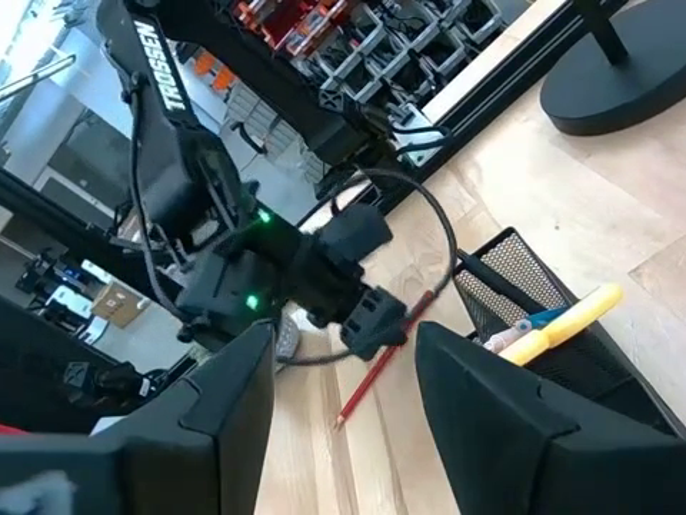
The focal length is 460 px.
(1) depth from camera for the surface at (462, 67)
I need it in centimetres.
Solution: 214.3 cm from the camera.
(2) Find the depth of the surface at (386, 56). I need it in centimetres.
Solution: It's about 211.9 cm away.
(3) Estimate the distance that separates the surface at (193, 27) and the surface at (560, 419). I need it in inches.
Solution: Somewhere around 20.6 in.
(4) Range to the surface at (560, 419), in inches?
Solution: That's 2.5 in.
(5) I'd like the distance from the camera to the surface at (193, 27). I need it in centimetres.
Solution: It's 47.6 cm away.
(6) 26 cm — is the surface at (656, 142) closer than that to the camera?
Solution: Nope.
